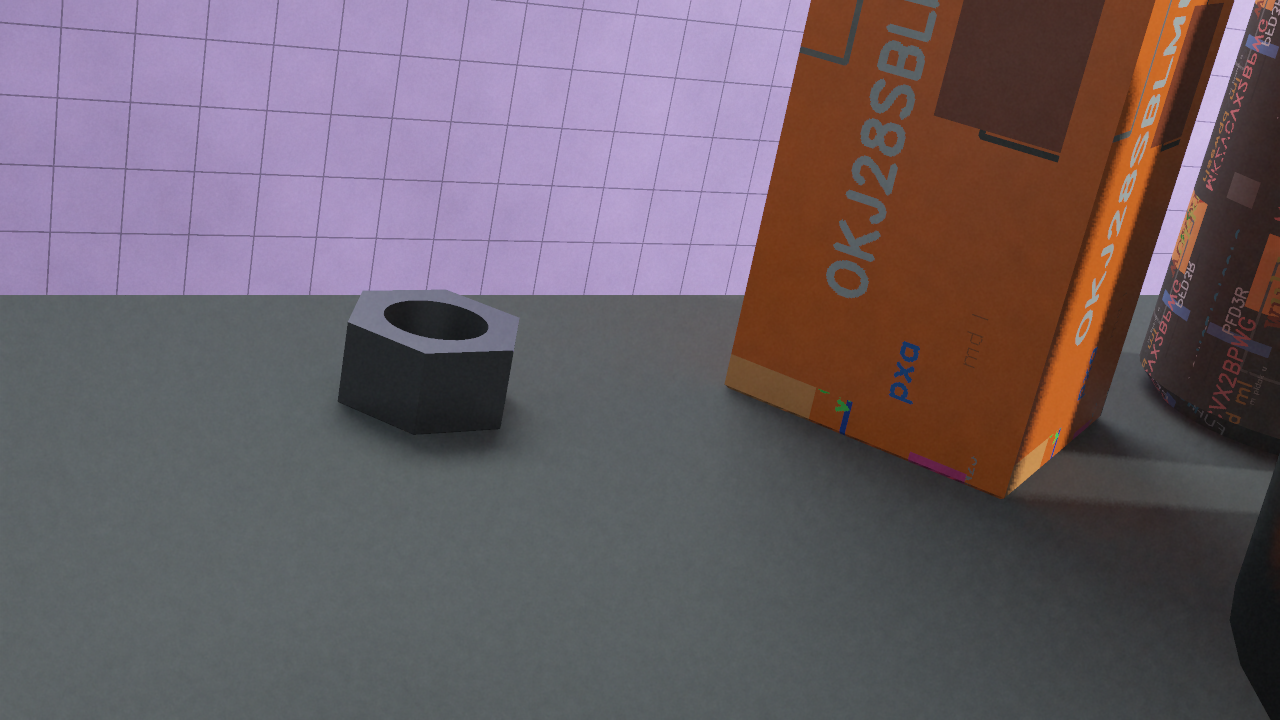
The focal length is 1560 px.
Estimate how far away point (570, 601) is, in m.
0.250
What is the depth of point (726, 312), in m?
0.399
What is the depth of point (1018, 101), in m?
0.300
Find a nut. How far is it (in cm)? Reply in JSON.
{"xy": [427, 368], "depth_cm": 29.2}
